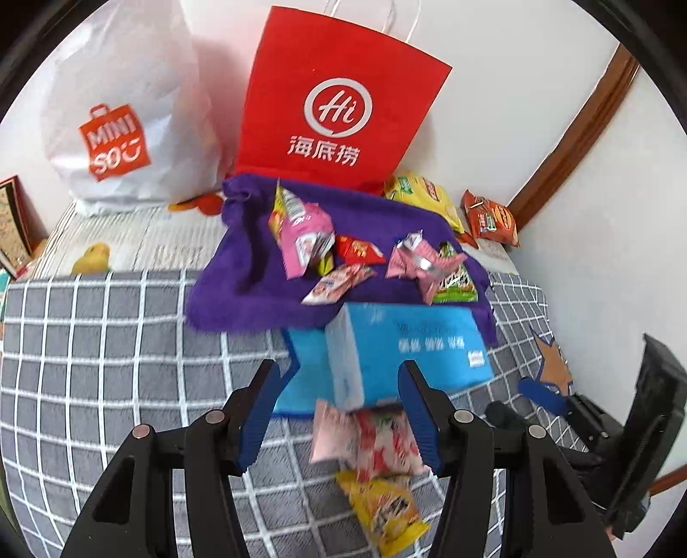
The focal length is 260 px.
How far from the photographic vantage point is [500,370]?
12.36 inches

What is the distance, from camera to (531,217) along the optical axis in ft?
1.861

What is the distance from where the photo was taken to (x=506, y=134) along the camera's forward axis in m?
0.407

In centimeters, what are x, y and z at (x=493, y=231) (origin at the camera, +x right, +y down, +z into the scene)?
(35.9, -15.2, 52.2)

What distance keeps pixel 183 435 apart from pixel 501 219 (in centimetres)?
69.4

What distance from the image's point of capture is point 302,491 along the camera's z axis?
17.0 cm

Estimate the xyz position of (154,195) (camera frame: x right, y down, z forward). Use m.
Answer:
(-0.235, -0.131, 0.260)

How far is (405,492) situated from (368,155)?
38.7cm

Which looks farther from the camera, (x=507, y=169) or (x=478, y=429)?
(x=507, y=169)

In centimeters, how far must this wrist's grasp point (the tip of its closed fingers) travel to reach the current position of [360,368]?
6.7

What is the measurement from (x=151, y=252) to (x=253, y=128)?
0.631 feet

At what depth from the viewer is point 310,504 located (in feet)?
0.539

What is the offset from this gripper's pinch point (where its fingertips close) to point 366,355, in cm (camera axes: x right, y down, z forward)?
(2.2, 0.9, 6.9)

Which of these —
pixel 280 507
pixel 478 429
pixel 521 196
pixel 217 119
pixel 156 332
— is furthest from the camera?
pixel 521 196

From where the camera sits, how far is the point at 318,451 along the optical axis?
178 mm

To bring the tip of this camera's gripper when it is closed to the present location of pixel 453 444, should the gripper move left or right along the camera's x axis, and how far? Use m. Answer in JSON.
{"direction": "right", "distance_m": 0.035}

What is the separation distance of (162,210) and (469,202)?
1.977ft

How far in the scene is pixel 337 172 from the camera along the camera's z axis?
0.346 m

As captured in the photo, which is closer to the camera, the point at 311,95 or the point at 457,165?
the point at 311,95

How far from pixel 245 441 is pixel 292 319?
168mm

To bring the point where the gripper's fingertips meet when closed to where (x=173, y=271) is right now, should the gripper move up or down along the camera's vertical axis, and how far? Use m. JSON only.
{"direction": "up", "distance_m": 0.061}

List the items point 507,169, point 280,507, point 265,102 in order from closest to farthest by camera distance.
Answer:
point 280,507 < point 265,102 < point 507,169

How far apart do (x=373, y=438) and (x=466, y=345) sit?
0.417 ft

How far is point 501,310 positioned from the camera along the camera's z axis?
1.284 feet

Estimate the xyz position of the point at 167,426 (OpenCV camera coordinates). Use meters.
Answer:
(-0.138, 0.103, 0.162)

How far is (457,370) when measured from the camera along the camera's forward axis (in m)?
0.220

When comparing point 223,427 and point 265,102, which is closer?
point 223,427
